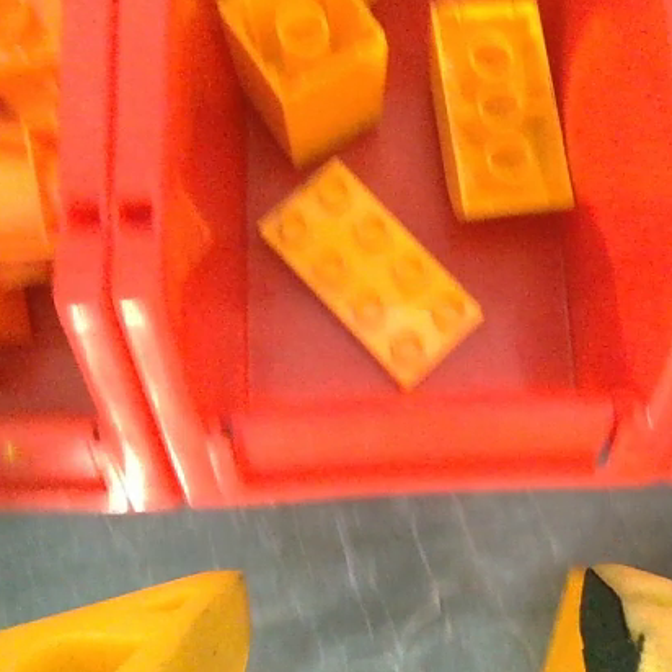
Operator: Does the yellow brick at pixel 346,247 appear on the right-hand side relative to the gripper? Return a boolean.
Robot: false
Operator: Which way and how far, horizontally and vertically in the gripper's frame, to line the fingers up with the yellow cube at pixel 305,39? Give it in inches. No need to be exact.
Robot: left: 1, up: 3
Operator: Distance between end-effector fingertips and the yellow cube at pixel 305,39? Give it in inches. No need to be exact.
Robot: 5
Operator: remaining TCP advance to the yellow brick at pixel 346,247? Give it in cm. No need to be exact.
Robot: 11
